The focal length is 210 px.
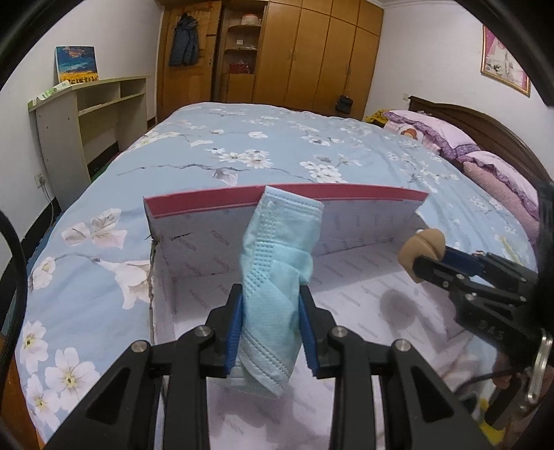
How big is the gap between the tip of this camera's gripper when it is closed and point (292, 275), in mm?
27

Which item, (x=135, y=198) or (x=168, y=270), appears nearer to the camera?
(x=168, y=270)

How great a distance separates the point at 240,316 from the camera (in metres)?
0.099

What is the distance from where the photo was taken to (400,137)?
3.451ft

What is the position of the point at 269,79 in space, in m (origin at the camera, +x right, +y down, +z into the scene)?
(0.025, -1.960, 2.107)

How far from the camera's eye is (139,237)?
19.5 centimetres

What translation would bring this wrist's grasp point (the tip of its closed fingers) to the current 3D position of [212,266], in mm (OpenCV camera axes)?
(-48, -10, 47)

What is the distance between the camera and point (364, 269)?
0.707 ft

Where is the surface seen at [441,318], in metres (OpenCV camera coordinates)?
(0.204, 0.097, 0.173)

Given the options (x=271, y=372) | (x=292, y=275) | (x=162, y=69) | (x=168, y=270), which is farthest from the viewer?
(x=162, y=69)

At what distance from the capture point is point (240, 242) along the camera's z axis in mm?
166

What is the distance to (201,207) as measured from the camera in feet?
0.425

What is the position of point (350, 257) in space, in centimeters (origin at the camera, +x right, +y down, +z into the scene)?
(9.3, 2.3, 22.6)

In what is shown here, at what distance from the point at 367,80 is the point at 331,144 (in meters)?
2.738

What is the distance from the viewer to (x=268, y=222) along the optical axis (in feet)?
0.387

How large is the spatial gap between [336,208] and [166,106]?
3371 millimetres

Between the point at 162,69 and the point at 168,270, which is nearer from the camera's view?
the point at 168,270

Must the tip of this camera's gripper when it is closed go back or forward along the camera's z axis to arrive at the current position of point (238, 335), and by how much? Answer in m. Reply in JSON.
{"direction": "back", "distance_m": 0.039}

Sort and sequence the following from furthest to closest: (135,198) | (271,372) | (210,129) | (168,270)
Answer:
(210,129) > (135,198) > (168,270) > (271,372)

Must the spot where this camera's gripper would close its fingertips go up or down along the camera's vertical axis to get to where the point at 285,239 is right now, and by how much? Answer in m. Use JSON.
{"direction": "up", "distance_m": 0.033}

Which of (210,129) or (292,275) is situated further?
(210,129)

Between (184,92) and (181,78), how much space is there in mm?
241

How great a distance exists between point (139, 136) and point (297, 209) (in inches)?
84.64

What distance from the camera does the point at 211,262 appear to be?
0.174m

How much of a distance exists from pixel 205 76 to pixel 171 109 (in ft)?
2.341

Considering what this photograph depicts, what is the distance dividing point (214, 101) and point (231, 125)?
102.67 inches

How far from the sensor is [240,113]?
2.575 feet
